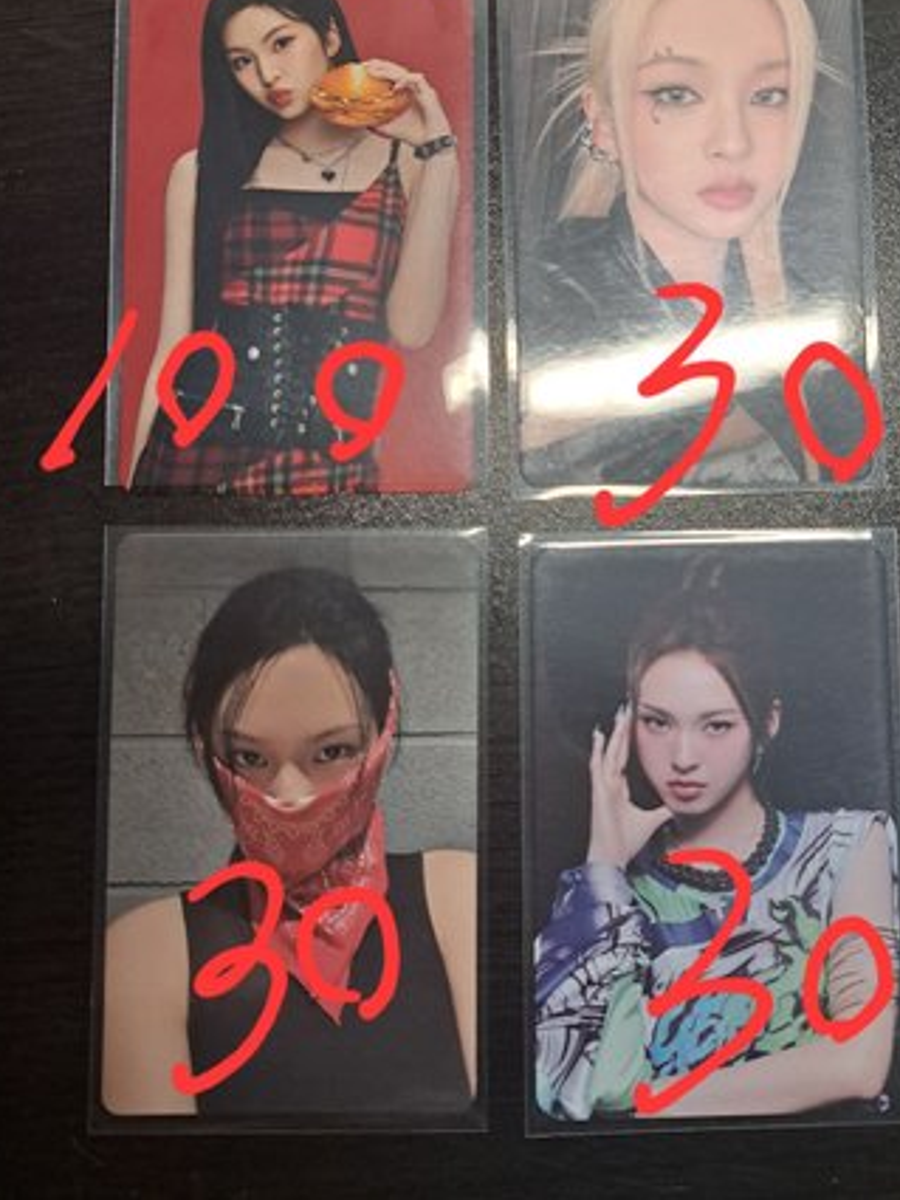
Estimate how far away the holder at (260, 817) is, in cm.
15.9
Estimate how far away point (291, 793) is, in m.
0.159
